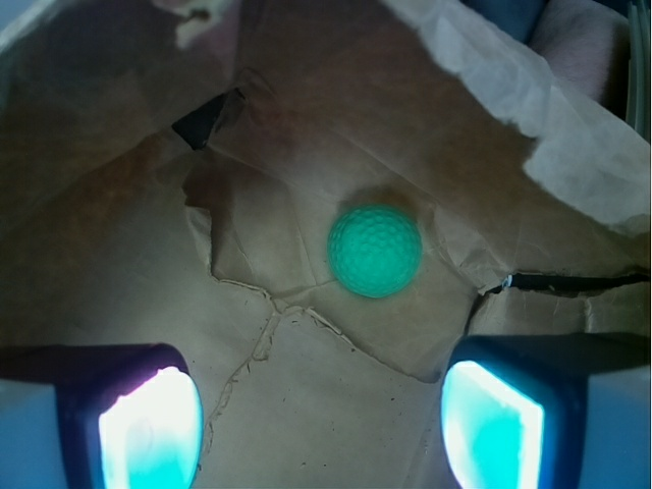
[request] Camera distance of the point at <620, 194>? In inches, please.
[reply] Estimated at 2.4 inches.
[request] Which is more close to camera, the point at <643, 297> or the point at <508, 287>?
[reply] Pretty sure it's the point at <643, 297>.
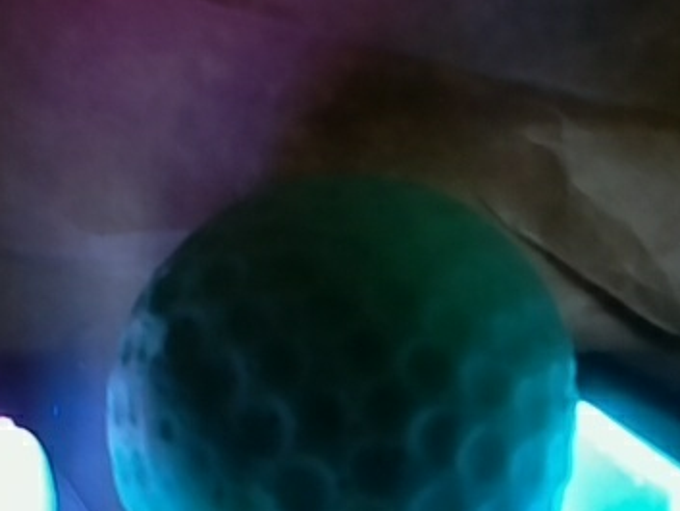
[request] Camera distance of the point at <218, 143>? In inches, please.
[reply] Estimated at 2.5 inches.
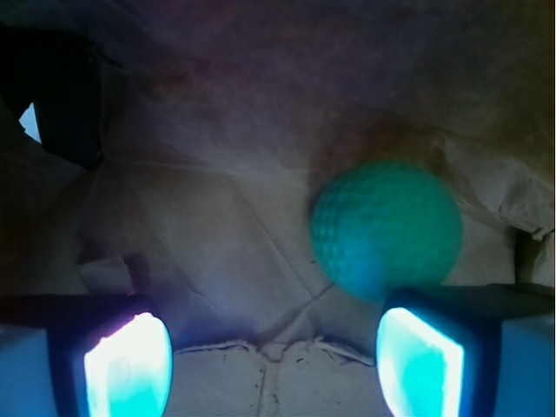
[request] Camera distance of the point at <235, 67>? In inches, please.
[reply] Estimated at 3.0 inches.
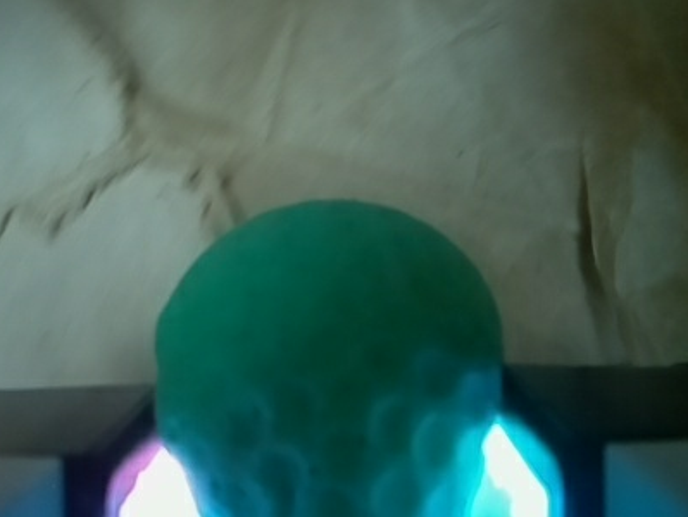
[request] Camera distance of the point at <71, 64>? In inches, please.
[reply] Estimated at 3.7 inches.
